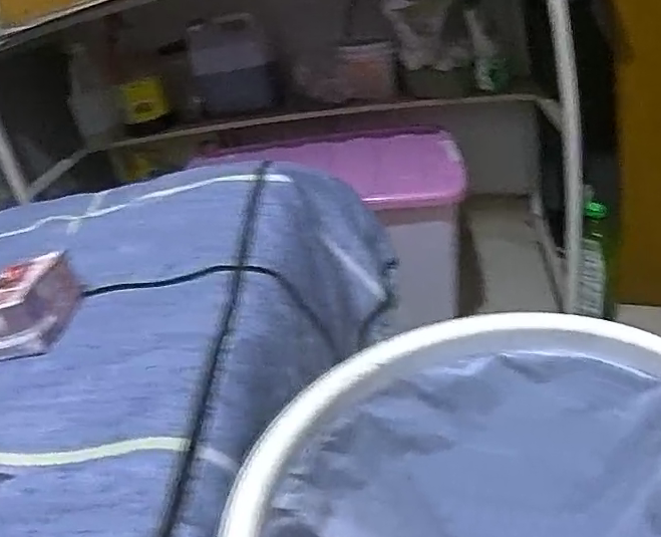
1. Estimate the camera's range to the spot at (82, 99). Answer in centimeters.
127.1 cm.
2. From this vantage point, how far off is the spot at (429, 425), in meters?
0.293 m.
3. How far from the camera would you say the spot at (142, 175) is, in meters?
1.419 m.
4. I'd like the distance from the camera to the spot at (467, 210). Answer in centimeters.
150.2 cm.
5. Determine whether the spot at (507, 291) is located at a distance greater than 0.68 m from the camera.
Yep.
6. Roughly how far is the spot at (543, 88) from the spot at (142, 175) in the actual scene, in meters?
0.914 m.
